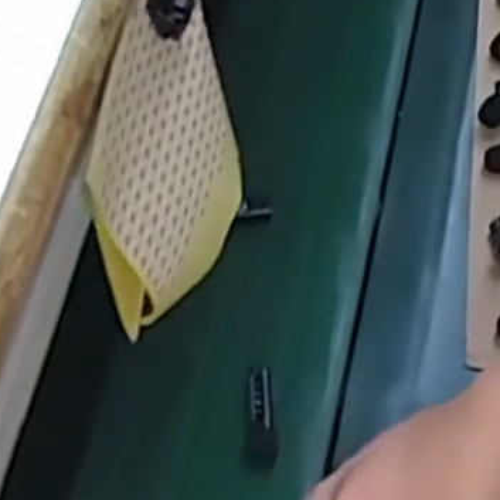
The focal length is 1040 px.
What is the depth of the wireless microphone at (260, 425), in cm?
67.8
